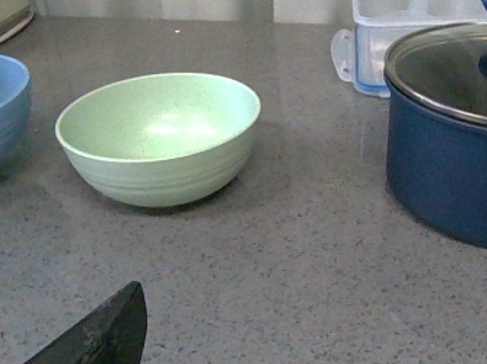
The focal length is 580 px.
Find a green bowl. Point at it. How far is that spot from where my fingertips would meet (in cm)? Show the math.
Where the fingertips would meet: at (371, 299), depth ~ 10.0 cm
Green bowl: at (158, 136), depth ~ 44.0 cm
Forward = object depth - fingertip depth = 44.0 - 10.0 = 34.0 cm
Right of the fingertips ~ -13.5 cm
Down from the fingertips ~ -4.7 cm
Distance = sqrt(forward**2 + right**2 + down**2) = sqrt(34.0**2 + (-13.5)**2 + (-4.7)**2) = 36.9 cm
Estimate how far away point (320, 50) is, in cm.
65.9
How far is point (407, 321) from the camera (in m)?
0.299
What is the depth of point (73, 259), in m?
0.340
